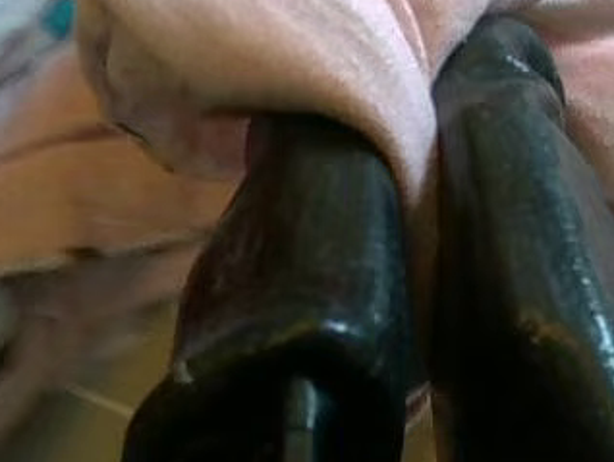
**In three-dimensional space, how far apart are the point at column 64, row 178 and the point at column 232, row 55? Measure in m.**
about 0.262m

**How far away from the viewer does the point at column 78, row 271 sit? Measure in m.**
about 0.316m

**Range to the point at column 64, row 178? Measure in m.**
about 0.311m

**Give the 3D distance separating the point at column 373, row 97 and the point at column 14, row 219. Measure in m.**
about 0.262m

